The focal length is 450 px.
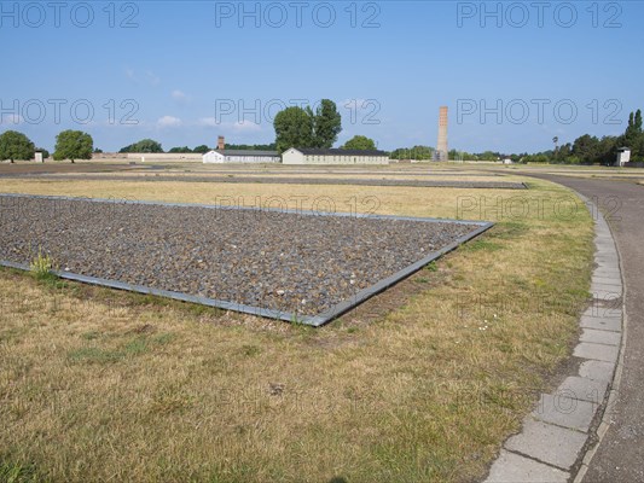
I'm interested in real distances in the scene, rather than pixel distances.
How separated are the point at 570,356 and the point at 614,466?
147cm

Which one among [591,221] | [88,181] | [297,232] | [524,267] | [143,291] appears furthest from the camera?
[88,181]

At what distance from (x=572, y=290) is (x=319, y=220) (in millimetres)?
6938

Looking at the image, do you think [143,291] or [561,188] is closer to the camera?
[143,291]

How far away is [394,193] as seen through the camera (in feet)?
67.9

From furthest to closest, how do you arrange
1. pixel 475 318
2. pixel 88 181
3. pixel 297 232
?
pixel 88 181
pixel 297 232
pixel 475 318

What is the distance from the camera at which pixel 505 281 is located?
6136mm

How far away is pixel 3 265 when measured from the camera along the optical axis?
7.01 meters

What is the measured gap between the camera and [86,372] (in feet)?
11.5

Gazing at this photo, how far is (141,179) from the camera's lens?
1284 inches

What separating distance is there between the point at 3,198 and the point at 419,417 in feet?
62.7

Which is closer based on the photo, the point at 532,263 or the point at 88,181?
the point at 532,263

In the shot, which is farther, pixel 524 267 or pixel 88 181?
pixel 88 181

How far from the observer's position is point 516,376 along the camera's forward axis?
3.46 m

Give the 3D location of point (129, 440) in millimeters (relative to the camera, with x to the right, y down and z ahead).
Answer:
(-1120, 1161, 2661)

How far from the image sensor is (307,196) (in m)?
19.4

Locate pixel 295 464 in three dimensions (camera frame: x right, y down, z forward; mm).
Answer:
(-144, 1217, 2463)

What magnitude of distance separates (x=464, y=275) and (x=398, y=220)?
528cm

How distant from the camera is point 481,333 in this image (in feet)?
14.1

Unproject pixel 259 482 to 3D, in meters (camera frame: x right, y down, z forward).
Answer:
(-0.32, 1.24, 2.34)

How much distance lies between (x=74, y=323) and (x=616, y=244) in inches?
370

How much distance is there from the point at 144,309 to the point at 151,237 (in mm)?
4375

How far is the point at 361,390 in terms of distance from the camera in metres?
3.23
